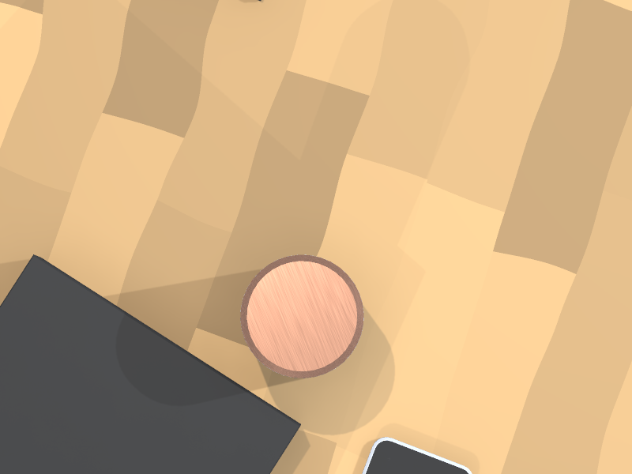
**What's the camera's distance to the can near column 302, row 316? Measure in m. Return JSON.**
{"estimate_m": 1.35}

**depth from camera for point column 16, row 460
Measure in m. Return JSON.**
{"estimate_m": 1.41}

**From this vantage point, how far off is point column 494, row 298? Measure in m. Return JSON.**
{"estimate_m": 1.46}

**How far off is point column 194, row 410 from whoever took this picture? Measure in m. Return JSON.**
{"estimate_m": 1.42}

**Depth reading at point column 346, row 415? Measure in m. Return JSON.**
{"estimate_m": 1.45}

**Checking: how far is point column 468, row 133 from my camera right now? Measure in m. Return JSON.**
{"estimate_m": 1.47}

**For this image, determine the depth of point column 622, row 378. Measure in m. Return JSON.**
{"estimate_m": 1.46}

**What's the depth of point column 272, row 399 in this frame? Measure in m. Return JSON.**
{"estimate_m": 1.46}

